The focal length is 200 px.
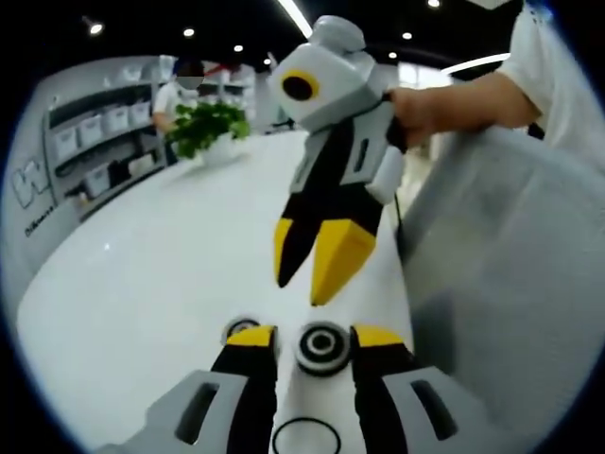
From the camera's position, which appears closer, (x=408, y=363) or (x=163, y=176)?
(x=408, y=363)

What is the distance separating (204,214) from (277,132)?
166.4cm

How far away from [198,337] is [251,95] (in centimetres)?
477.1

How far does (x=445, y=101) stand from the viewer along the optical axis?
13.4cm

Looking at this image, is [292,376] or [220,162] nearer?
[292,376]

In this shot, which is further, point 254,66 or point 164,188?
point 254,66

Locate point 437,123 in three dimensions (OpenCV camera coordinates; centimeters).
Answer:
(12.7, -10.9, 14.8)

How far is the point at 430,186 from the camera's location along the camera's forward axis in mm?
226

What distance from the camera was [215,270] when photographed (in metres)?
0.225

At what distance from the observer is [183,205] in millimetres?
417

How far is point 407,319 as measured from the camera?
6.10 inches

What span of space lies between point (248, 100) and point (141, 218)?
13.953 feet

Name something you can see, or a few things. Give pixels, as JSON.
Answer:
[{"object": "loose black rubber ring", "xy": [306, 437]}]

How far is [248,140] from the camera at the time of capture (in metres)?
1.483

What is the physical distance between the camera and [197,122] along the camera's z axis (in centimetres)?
56.8

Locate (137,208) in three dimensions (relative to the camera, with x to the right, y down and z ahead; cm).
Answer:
(-54.6, -7.8, 46.0)

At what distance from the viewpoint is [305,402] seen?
0.341 ft

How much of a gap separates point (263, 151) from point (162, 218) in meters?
0.642
